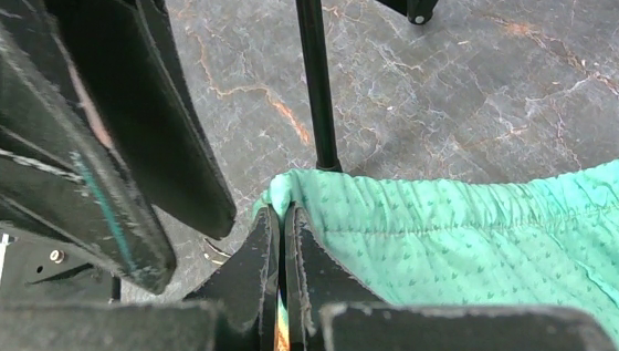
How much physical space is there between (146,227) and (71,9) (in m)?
0.075

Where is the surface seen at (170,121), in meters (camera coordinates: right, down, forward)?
(-0.044, -0.017, 0.150)

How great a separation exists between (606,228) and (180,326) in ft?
0.822

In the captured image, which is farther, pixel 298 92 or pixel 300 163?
pixel 298 92

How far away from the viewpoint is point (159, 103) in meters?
0.148

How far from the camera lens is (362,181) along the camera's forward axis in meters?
0.169

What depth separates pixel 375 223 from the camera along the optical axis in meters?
0.170

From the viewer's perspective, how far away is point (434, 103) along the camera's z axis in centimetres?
33.4

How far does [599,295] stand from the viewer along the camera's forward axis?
0.225 meters

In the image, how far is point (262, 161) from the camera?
0.363 m

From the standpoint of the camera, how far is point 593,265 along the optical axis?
0.232 meters

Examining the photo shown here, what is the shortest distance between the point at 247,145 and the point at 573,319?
1.144 ft

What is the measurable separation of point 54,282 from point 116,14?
30.5 centimetres

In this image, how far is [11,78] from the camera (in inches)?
4.67

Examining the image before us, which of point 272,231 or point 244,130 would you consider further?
point 244,130

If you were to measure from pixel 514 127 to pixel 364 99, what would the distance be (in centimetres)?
10.6

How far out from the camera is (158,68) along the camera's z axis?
0.478 ft

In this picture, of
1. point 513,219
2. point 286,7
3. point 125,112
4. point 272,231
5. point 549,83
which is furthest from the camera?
point 286,7

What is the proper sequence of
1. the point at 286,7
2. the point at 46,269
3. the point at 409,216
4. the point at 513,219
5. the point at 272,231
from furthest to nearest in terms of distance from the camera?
the point at 286,7
the point at 46,269
the point at 513,219
the point at 409,216
the point at 272,231

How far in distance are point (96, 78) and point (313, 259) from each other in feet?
0.327

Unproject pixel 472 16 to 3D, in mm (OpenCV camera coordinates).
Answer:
(121, -119, 358)

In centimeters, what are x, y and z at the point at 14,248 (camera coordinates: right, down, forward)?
(-25.6, 6.3, 40.4)

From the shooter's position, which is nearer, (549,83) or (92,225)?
(92,225)
